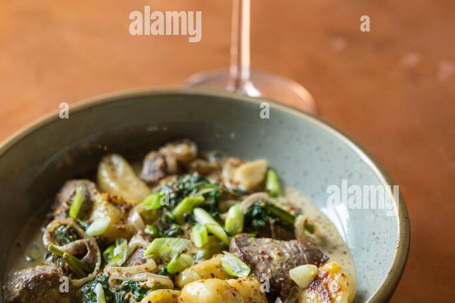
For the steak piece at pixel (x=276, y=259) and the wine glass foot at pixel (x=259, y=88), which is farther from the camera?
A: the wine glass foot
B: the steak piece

A: the wine glass foot

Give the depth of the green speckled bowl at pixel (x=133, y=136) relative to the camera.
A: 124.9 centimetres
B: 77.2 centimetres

B: 77.2 centimetres

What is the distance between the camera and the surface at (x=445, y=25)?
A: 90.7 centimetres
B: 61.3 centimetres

A: 90.7 centimetres

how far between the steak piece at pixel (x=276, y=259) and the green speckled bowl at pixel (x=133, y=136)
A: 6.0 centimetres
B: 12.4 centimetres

B: 12.4 centimetres

